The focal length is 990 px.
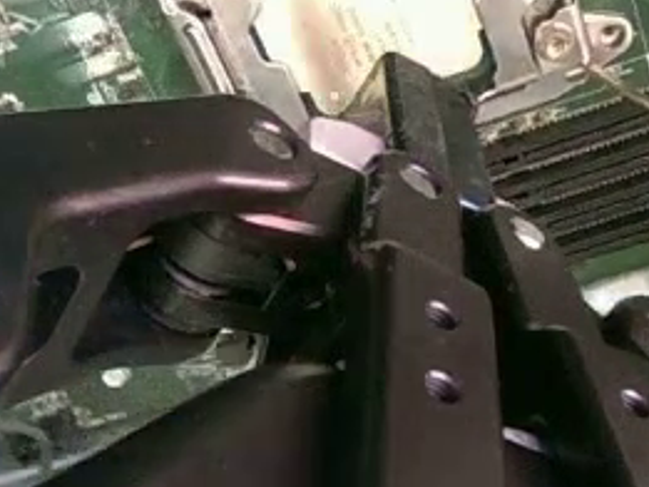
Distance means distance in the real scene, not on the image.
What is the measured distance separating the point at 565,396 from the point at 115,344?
46 mm

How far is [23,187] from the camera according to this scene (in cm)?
8.6

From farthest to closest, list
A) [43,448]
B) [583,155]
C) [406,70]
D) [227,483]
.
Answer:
[43,448] > [583,155] > [406,70] > [227,483]

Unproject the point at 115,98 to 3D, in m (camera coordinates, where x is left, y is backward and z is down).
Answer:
(0.049, -0.228, -0.034)

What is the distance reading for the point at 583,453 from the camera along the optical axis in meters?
0.090

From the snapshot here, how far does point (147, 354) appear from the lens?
0.351ft

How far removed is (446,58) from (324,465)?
0.487 ft

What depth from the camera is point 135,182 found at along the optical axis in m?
0.095

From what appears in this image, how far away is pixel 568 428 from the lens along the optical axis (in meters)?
0.094

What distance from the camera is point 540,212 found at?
239 millimetres

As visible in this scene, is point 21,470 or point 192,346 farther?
point 21,470

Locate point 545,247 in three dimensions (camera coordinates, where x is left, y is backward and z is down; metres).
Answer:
(-0.029, -0.129, 0.000)

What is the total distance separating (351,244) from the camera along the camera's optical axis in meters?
0.111

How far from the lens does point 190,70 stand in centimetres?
22.4

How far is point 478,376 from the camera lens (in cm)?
8.9

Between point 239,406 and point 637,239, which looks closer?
point 239,406

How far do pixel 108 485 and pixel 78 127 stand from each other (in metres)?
0.040

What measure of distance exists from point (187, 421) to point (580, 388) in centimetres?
3.9

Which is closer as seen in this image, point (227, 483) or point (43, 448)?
point (227, 483)

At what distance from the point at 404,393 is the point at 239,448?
0.046 ft

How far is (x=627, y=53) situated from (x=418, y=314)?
0.488 ft

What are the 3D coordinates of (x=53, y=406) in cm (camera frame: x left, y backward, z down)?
(7.5, -27.9, 4.5)

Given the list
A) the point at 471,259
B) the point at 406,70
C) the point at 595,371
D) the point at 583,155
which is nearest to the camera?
the point at 595,371
